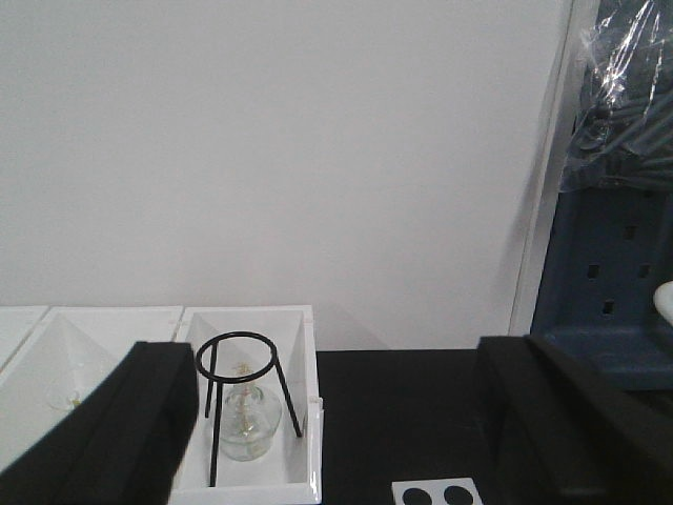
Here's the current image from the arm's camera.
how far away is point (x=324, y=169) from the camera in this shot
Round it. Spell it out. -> Sixty-five centimetres.
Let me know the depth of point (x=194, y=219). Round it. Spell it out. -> Sixty-six centimetres.
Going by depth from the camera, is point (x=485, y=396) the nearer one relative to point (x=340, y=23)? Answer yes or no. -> Yes.
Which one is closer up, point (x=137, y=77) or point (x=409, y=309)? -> Point (x=137, y=77).
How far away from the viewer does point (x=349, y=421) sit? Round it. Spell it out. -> Sixty-three centimetres.
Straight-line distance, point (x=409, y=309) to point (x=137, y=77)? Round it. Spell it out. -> Forty-five centimetres.
